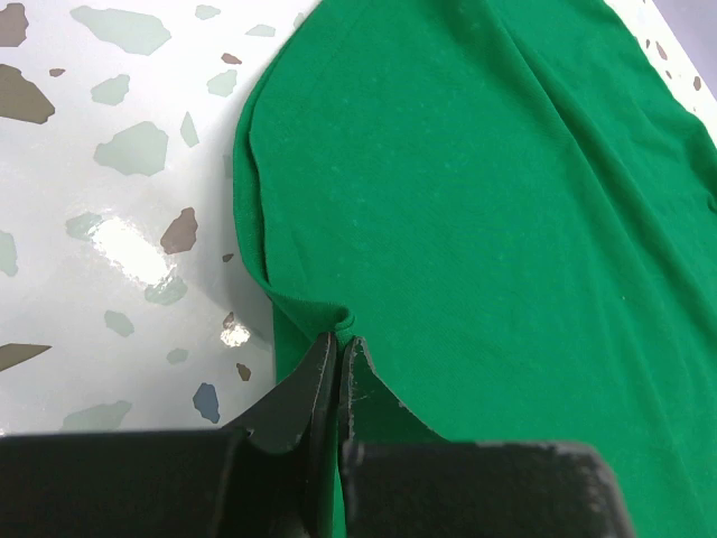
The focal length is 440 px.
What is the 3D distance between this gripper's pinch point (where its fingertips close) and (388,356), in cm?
6.5

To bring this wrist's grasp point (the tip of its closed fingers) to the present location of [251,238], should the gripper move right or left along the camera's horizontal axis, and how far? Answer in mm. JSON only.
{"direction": "left", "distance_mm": 40}

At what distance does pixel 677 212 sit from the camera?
34.7cm

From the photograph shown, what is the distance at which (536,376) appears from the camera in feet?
0.820

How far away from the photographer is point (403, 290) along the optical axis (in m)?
0.219

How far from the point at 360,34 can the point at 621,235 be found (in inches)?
8.49

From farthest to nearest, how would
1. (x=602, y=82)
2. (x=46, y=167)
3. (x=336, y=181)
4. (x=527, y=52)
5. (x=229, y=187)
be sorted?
(x=602, y=82) → (x=527, y=52) → (x=336, y=181) → (x=229, y=187) → (x=46, y=167)

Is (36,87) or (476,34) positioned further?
(476,34)

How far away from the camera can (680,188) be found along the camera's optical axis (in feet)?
1.174

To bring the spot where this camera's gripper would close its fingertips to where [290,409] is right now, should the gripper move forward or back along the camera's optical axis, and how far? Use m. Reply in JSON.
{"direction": "back", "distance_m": 0.064}

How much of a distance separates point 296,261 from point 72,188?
0.088 metres

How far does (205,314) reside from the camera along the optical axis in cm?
17.3

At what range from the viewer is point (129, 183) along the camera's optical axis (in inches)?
6.60

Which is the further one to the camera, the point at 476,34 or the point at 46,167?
the point at 476,34

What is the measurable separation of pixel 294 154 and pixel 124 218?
7.7cm

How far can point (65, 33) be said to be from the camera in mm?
166

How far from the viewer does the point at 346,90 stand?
0.222 metres

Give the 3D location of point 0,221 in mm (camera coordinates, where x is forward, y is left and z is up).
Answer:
(147, 124, 17)

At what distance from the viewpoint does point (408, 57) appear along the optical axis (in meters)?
0.244

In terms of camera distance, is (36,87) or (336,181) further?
(336,181)

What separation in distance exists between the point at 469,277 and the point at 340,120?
0.354ft

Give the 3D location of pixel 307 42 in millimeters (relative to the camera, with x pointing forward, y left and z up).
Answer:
(214, 29, 114)

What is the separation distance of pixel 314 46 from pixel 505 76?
12.7 centimetres

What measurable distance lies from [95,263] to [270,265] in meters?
0.064

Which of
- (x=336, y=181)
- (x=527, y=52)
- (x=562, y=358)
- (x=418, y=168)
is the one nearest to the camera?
(x=336, y=181)

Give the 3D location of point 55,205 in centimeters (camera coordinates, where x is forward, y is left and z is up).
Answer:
(15.5, 11.1, 2.4)

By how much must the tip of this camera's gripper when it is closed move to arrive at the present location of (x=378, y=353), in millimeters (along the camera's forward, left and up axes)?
(58, -14, -14)
